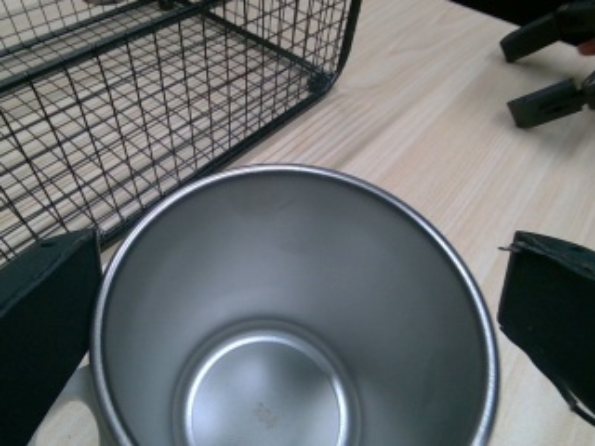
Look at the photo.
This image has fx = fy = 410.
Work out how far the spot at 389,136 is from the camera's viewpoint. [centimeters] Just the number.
29.0

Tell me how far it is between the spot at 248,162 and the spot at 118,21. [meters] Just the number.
0.208

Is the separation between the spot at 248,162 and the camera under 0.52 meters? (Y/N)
Y

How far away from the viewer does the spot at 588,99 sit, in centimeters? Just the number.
27.6

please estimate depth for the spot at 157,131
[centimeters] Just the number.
26.6

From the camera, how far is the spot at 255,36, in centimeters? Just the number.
34.2

